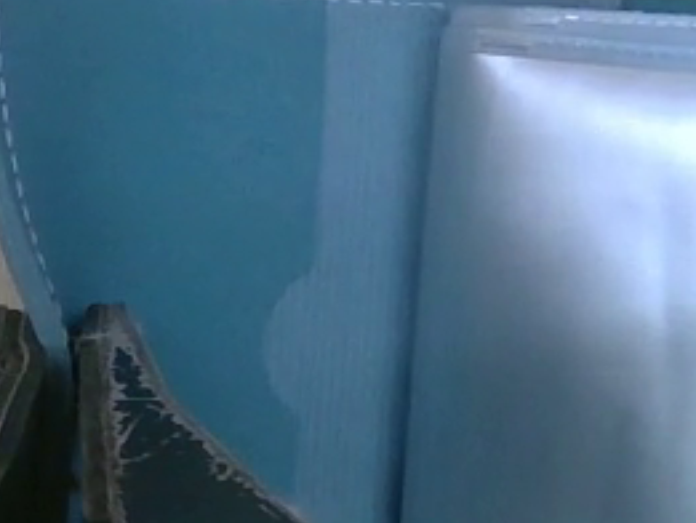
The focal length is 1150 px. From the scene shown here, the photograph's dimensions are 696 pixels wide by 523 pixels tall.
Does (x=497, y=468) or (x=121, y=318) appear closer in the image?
(x=121, y=318)

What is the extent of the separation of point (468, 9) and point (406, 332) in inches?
1.83

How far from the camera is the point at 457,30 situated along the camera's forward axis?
6.27 inches

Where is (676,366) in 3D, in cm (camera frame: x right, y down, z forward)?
(3.9, 1.2, 15.3)

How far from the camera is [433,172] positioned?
165 millimetres

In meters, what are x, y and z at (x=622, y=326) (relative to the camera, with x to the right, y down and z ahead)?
(0.033, 0.008, 0.154)

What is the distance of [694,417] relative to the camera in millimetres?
153

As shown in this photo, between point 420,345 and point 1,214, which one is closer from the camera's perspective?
point 1,214

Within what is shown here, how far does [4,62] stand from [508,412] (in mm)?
80

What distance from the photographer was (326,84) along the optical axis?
0.533 ft

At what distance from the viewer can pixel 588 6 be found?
0.560ft

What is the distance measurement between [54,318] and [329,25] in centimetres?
5.9

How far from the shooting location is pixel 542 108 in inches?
6.08

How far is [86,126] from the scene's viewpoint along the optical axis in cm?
14.5

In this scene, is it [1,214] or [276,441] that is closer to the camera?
[1,214]

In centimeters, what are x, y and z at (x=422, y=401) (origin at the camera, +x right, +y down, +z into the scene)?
(1.0, 1.9, 16.9)

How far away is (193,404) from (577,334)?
5.2 centimetres

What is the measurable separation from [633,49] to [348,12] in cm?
3.8

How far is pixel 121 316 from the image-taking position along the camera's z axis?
0.135m

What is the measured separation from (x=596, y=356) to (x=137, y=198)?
6.2cm

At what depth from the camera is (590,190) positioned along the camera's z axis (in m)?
0.153
